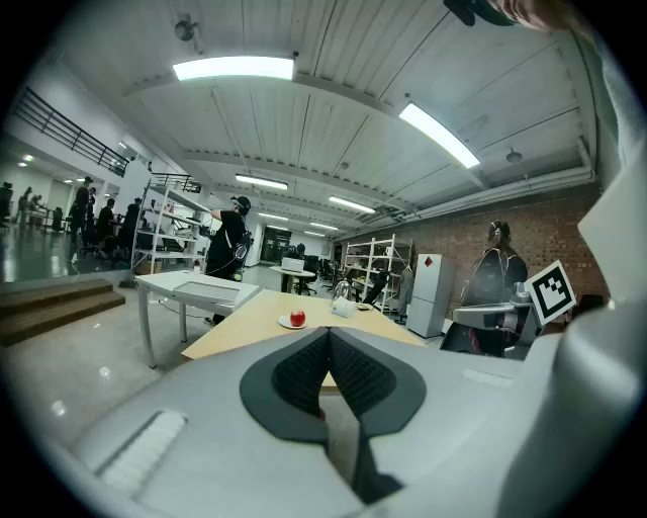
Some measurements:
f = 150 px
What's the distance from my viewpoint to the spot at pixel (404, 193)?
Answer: Looks like 3.06 metres.
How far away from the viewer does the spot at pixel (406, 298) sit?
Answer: Looks like 2.86 metres.
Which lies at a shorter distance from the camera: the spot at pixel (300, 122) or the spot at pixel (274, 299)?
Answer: The spot at pixel (274, 299) is nearer the lens.
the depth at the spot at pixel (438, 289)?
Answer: 2.24 metres or so.
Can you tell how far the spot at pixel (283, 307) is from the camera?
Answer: Roughly 0.95 metres.
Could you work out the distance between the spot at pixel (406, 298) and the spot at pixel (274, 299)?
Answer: 2.79 metres or so.
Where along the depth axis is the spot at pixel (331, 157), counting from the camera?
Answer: Close to 2.37 metres.
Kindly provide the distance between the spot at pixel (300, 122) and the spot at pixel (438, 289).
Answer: Just about 3.34 metres.
